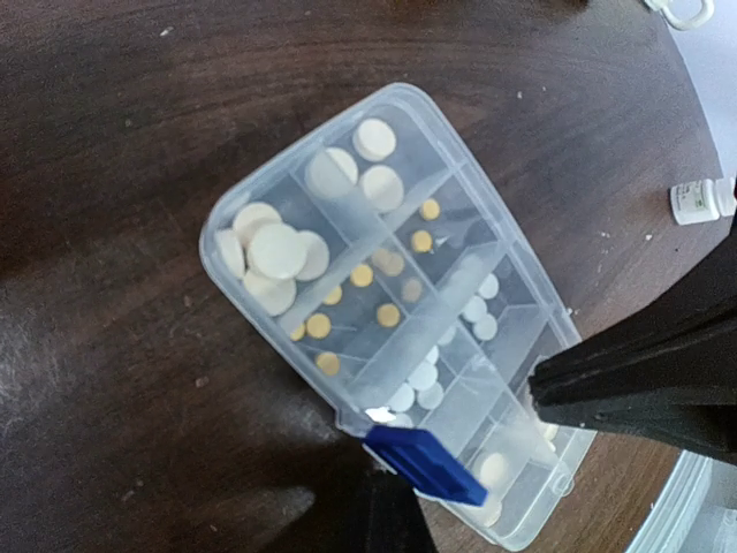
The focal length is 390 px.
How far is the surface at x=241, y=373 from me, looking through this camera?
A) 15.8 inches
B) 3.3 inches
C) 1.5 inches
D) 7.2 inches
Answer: B) 3.3 inches
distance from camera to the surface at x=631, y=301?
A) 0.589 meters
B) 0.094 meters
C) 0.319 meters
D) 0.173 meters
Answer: D) 0.173 meters
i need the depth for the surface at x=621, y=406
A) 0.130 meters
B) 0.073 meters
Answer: B) 0.073 meters
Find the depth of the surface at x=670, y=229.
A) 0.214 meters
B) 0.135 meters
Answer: A) 0.214 meters
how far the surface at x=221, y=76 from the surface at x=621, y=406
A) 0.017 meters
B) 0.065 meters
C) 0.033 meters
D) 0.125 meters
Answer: D) 0.125 meters
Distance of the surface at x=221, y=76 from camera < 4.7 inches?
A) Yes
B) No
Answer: A) Yes
